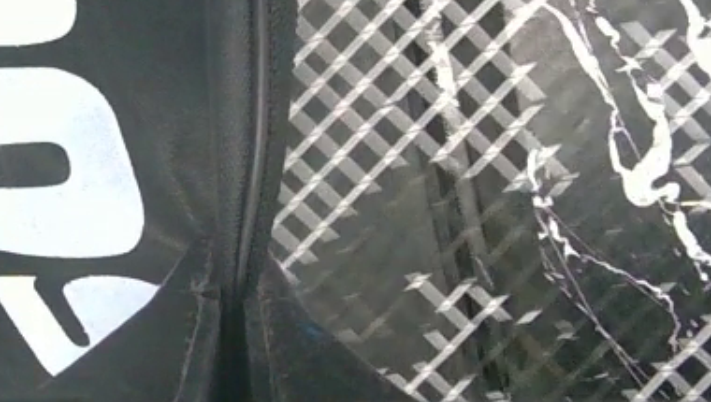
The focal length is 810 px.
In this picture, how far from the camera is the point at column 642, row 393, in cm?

28.5 centimeters.

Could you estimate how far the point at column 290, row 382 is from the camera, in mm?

83 millimeters.

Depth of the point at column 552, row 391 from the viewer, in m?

0.276 meters.

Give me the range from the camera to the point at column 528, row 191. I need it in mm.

254 millimeters.

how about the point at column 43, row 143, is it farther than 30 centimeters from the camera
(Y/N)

N.

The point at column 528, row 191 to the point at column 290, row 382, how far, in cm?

18.1 centimeters.

